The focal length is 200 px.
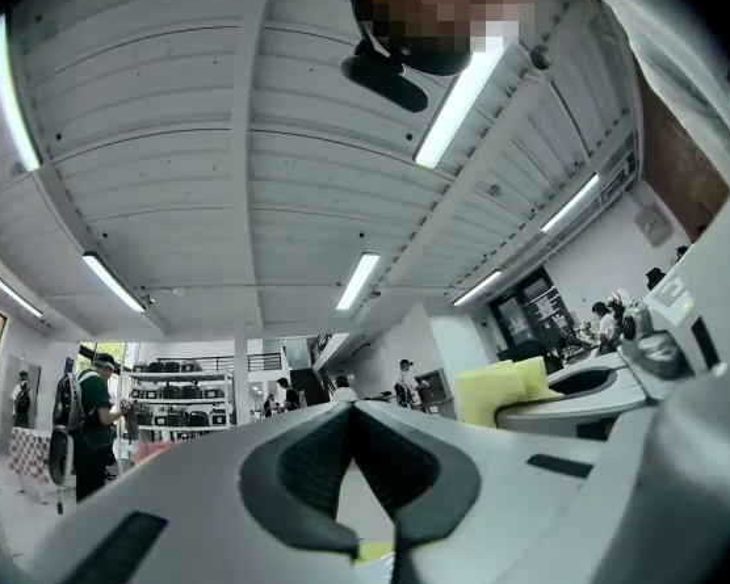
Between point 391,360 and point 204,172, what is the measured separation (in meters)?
5.087

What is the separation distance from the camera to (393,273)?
3055 millimetres

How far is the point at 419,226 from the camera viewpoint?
2426 mm

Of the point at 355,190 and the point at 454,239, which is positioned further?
the point at 454,239

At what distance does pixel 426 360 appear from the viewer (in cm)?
402.4

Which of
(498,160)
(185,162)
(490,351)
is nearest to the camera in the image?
(185,162)

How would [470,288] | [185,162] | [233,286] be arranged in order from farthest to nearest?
[470,288] → [233,286] → [185,162]

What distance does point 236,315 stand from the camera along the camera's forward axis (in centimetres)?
306.6

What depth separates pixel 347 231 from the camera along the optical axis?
2223mm

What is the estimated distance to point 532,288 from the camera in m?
4.209

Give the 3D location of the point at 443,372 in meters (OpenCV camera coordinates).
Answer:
(1.537, 1.534, 3.571)

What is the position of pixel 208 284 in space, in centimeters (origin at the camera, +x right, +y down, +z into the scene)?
(-210.5, -13.7, 222.5)

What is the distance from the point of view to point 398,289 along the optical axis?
342.2 cm

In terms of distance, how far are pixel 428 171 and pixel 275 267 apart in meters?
2.057

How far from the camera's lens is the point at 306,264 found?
2.508 meters

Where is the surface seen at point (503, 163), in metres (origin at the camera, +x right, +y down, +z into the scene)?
(1.551, -1.443, 1.795)

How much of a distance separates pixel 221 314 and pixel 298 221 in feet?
7.553

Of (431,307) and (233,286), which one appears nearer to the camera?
(233,286)

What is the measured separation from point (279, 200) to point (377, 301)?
8.285 ft

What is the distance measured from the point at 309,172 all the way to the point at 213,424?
346.3 cm

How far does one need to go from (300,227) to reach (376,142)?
1101 millimetres

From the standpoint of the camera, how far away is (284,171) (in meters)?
1.439

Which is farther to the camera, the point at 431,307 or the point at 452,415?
the point at 431,307
